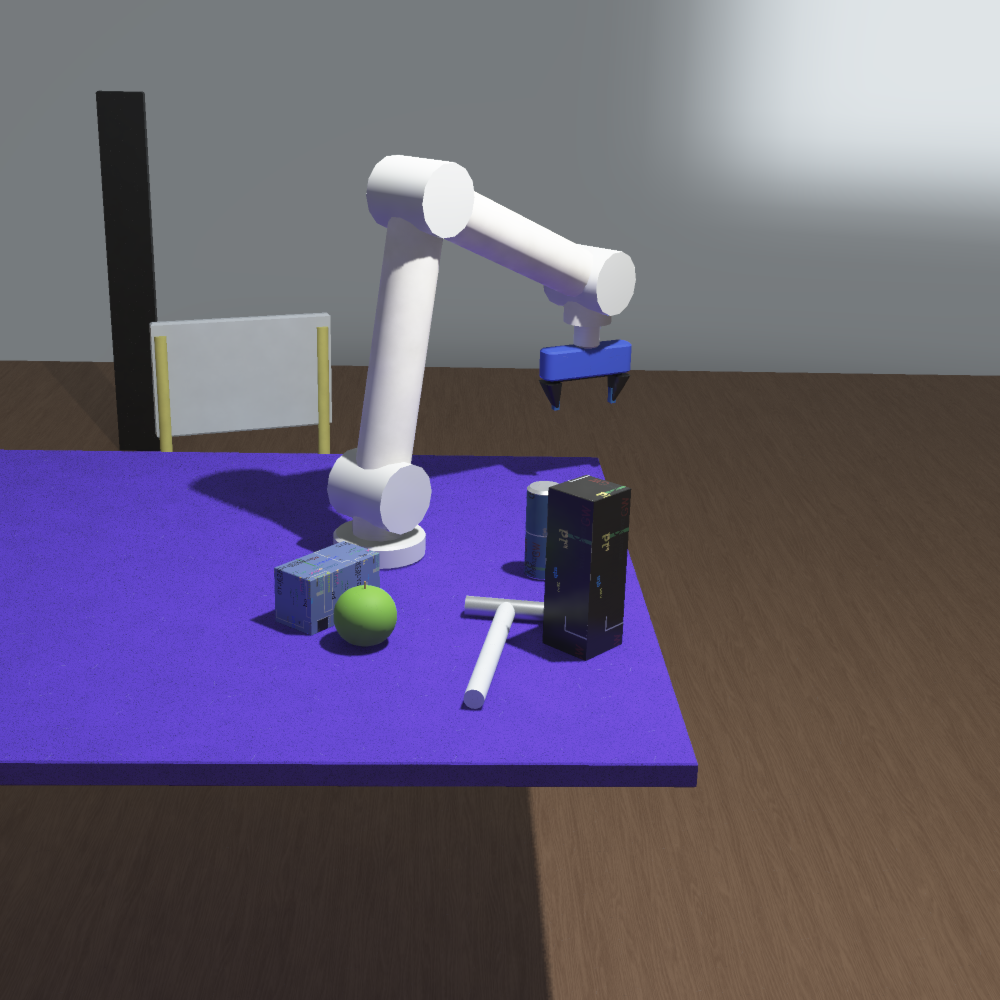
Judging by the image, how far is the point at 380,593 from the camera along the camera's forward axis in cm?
179.0

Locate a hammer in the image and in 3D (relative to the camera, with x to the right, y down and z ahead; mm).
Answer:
(494, 638), at (-7, 172, 1778)

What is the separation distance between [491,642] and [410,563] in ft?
1.063

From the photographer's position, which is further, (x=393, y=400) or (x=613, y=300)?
(x=613, y=300)

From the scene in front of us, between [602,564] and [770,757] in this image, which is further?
[770,757]

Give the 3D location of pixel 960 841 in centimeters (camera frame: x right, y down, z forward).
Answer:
(92.3, 68.5, 287.4)

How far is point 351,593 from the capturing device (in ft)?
5.856

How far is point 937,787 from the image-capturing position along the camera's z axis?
3.069 metres

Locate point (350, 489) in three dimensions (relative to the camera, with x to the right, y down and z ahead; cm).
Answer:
(-21.2, -1.5, 203.5)

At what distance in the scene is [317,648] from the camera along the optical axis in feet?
5.896

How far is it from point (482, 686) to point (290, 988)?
101.2 cm

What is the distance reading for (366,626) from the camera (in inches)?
69.55

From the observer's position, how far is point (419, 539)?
81.42 inches

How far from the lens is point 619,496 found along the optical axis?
68.75 inches

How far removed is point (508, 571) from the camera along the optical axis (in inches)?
80.73

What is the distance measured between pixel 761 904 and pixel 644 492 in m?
2.311

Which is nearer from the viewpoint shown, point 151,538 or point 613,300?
point 151,538

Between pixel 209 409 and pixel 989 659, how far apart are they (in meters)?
2.057
